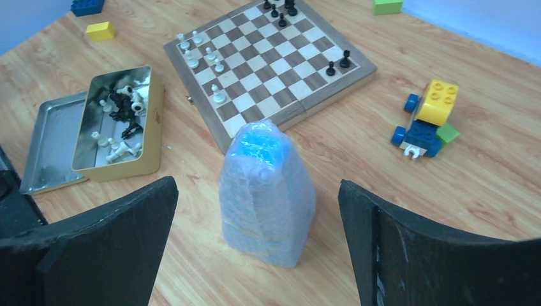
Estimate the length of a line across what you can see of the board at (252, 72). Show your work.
Real size ≈ 28.8 cm
Edge pixels: (193, 103), (336, 29)
Apparent size = √((336 − 193)² + (103 − 29)²) = 161 px
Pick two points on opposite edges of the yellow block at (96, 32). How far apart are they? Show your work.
Real size ≈ 5.9 cm
Edge pixels: (86, 34), (114, 29)
Apparent size = √((114 − 86)² + (34 − 29)²) = 28 px
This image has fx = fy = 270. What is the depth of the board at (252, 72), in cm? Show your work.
Depth = focal length × real size ÷ apparent size = 270 × 28.8 ÷ 161 = 48.3 cm
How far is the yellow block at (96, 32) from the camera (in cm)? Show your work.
Depth = focal length × real size ÷ apparent size = 270 × 5.9 ÷ 28 = 56.9 cm
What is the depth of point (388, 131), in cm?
41.9
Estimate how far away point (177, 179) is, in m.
0.429
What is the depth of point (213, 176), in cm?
42.3
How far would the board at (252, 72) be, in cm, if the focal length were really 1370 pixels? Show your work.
Depth = focal length × real size ÷ apparent size = 1370 × 28.8 ÷ 161 = 245.1 cm
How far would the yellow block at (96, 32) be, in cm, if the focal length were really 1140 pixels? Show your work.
Depth = focal length × real size ÷ apparent size = 1140 × 5.9 ÷ 28 = 240.2 cm
